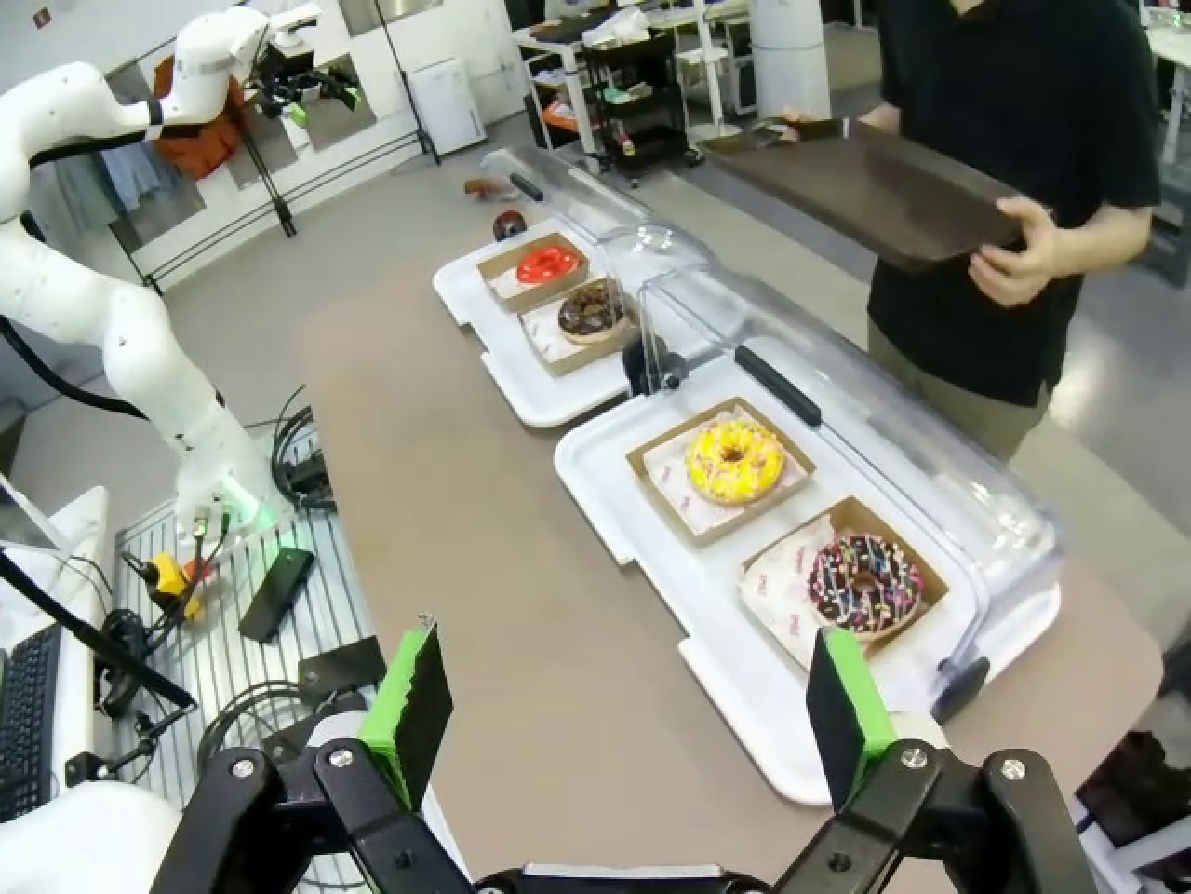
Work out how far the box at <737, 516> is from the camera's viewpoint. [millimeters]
623 millimeters
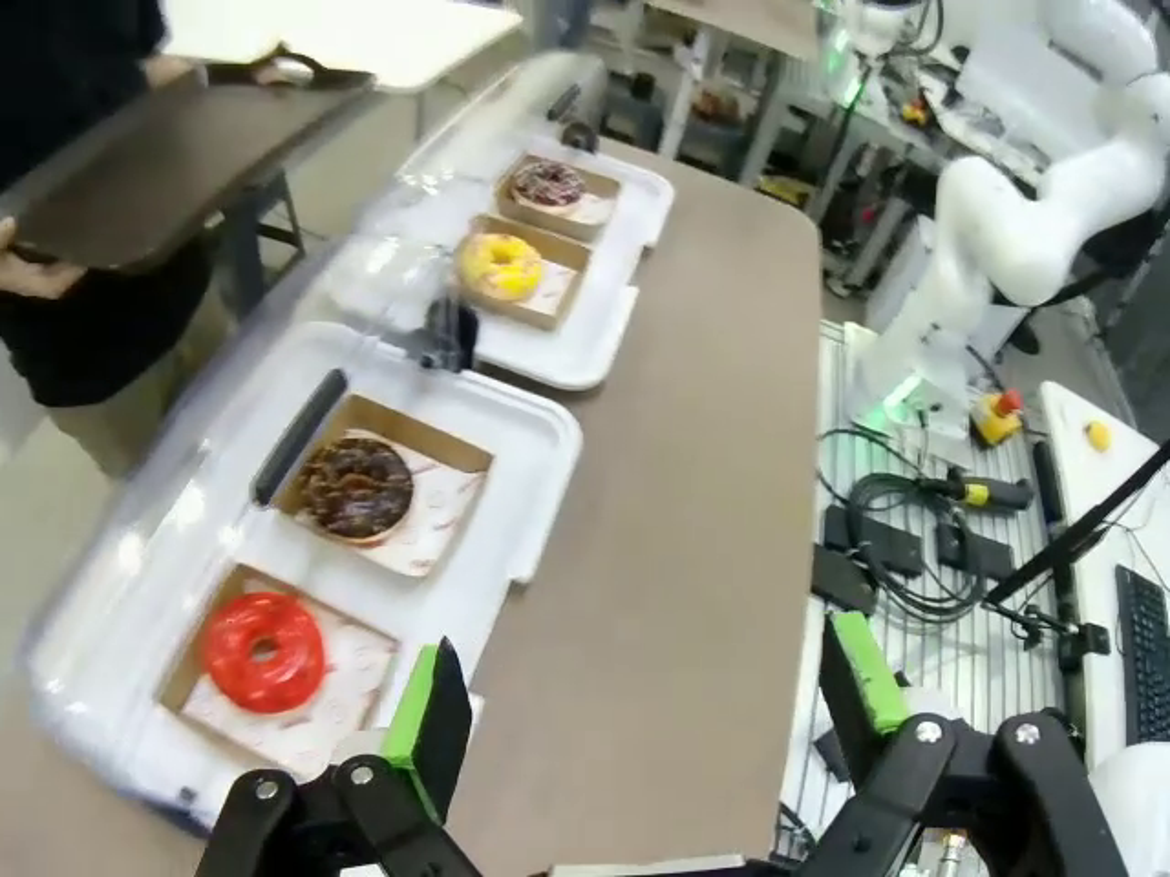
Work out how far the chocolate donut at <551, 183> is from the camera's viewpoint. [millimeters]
800 millimeters
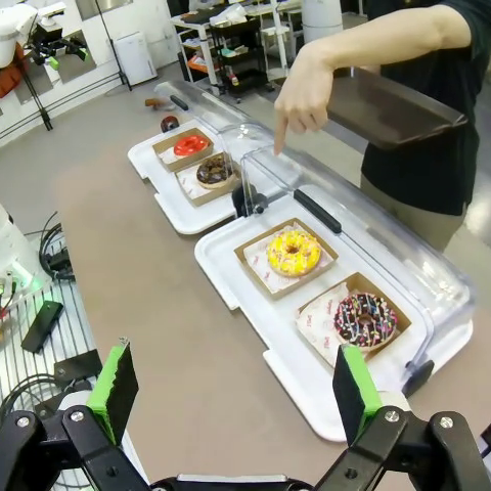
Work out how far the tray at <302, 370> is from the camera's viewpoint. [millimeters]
526 millimeters
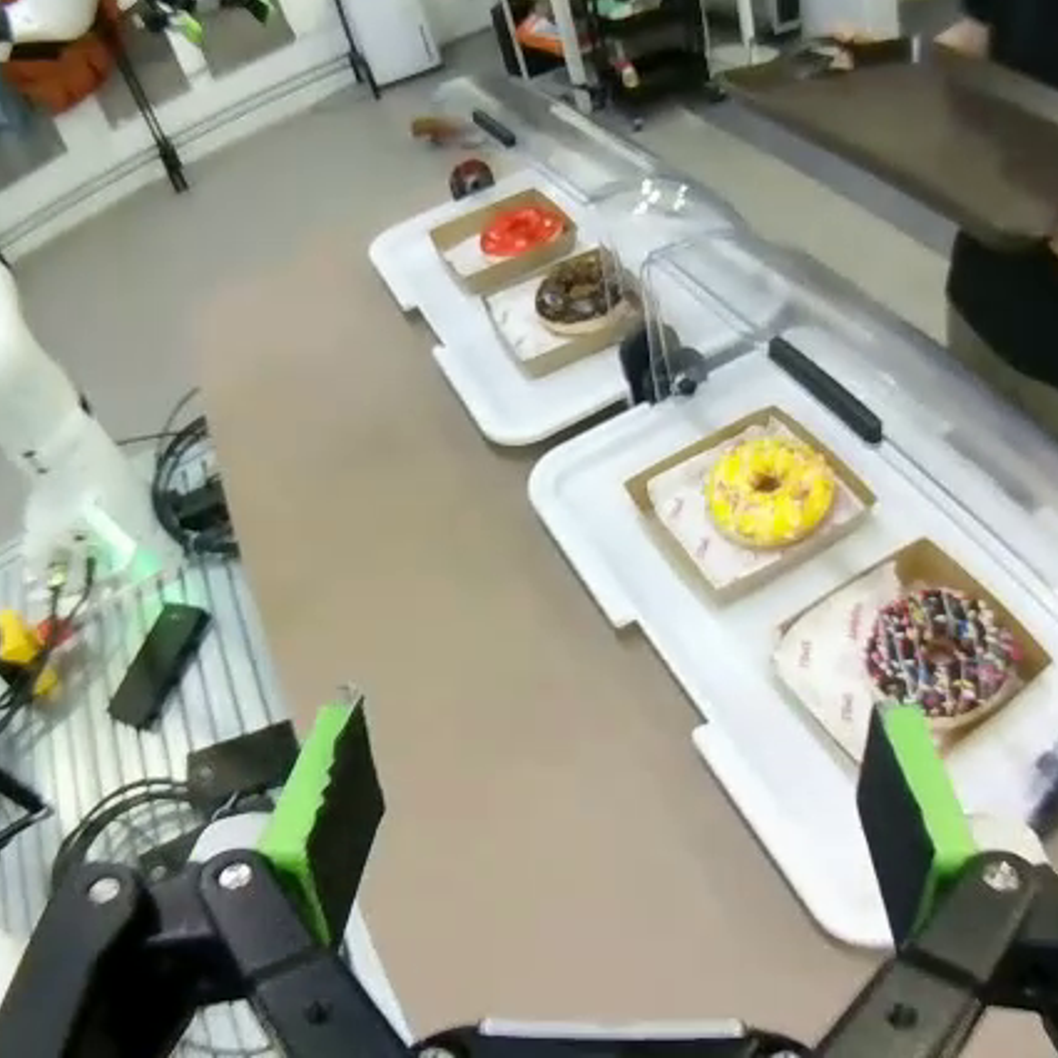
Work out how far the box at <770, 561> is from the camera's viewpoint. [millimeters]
634 millimeters
